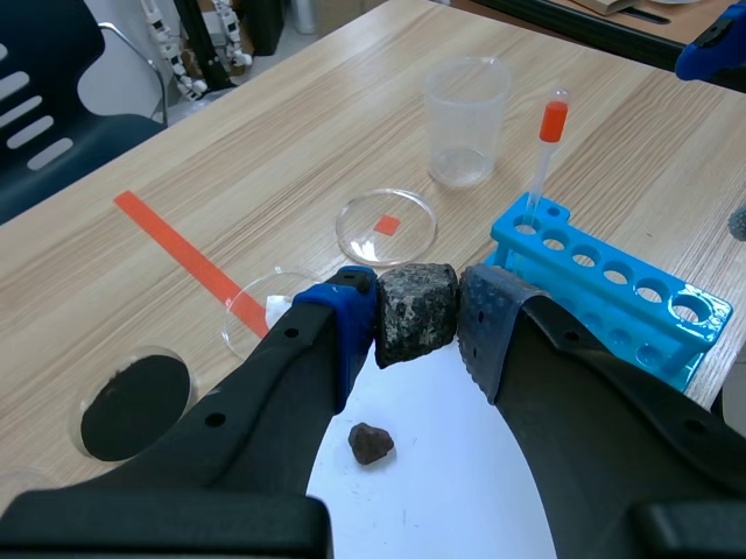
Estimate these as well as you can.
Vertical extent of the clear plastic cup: 94 mm
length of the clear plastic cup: 115 mm
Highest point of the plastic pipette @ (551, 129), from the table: 157 mm
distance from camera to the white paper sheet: 291 mm
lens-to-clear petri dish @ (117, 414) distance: 332 mm
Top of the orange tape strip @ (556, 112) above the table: 156 mm
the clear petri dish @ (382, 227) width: 93 mm
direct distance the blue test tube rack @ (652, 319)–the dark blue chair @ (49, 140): 1170 mm
